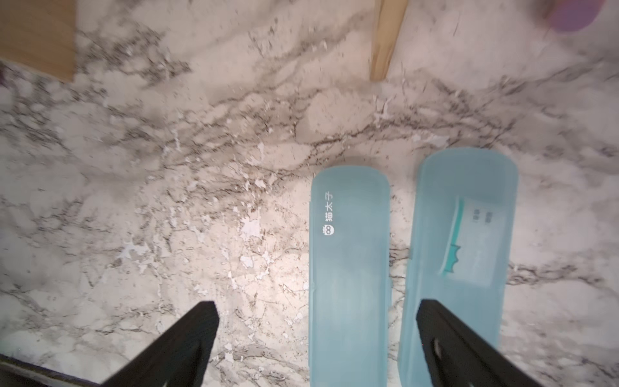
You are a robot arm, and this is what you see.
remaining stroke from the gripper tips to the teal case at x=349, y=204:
4 inches.
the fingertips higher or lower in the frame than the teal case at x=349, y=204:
Lower.
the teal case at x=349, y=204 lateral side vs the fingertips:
Right.
